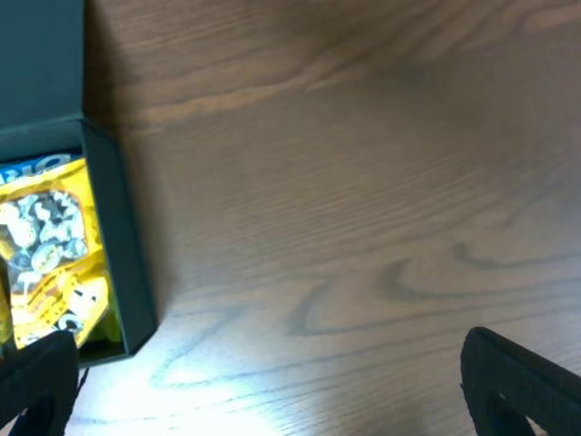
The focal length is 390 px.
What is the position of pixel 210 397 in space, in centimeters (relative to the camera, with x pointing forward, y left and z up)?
(36.1, 7.5, -16.8)

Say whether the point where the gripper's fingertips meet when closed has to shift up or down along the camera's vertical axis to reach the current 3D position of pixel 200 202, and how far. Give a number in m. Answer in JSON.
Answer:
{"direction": "up", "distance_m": 0.049}

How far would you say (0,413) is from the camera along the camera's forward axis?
6.8 cm

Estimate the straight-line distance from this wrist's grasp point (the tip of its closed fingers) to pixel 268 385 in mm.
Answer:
299

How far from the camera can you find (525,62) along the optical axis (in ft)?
1.320

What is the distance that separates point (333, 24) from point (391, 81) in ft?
0.260

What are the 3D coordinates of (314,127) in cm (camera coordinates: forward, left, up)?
(37.9, -2.2, 8.6)

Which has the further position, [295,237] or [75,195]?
[295,237]

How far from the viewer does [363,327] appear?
0.378 metres

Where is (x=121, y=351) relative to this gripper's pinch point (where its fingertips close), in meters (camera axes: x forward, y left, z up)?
(0.194, 0.121, -0.067)

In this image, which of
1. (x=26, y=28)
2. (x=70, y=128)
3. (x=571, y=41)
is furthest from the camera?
(x=571, y=41)

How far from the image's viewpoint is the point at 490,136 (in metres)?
0.396

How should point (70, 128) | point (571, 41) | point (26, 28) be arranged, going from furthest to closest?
1. point (571, 41)
2. point (26, 28)
3. point (70, 128)

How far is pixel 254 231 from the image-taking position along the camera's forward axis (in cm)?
37.0

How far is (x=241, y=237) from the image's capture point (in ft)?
1.210

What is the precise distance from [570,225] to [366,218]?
0.203m

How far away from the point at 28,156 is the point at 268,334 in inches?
10.41

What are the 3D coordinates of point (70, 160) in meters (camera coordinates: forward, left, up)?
(0.313, 0.183, 0.048)

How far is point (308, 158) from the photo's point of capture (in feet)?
1.239

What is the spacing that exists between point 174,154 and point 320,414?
0.281 meters

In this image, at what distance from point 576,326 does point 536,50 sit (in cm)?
27.4

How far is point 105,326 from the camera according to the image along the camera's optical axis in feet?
1.081

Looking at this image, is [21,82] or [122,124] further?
[122,124]

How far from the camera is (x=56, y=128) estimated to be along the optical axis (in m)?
0.284

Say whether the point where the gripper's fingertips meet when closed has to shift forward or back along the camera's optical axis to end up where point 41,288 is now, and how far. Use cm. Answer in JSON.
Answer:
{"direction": "forward", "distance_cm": 19.2}

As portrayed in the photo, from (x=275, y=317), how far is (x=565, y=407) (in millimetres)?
317
